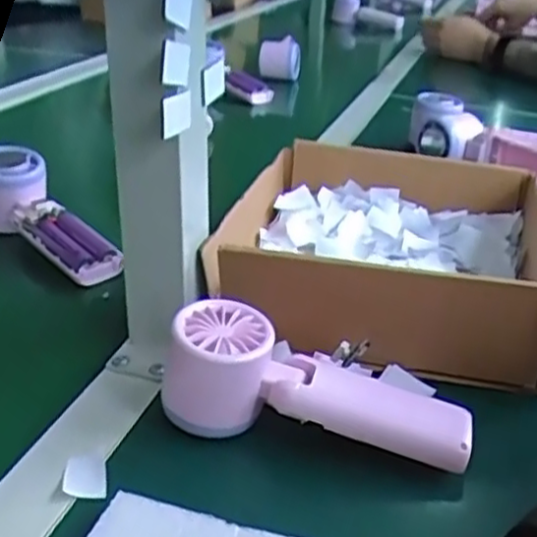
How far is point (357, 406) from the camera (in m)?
0.345
